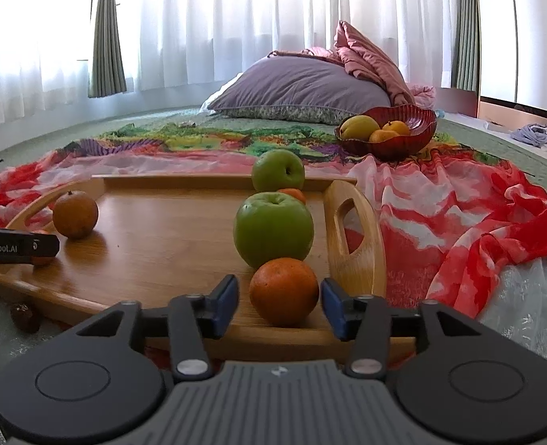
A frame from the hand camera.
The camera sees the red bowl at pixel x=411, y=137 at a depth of 47.0 cm.
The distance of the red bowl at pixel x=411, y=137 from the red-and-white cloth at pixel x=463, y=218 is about 24.0 cm.
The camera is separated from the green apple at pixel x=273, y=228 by 19.4 cm.
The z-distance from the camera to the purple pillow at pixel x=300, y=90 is 91.9 cm.
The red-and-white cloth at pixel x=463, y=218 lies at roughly 28.2 cm from the camera.
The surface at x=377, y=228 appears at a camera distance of 20.8 cm.
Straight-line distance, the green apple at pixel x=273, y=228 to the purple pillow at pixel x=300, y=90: 85.3 cm.
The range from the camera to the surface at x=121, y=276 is 21.0 cm.
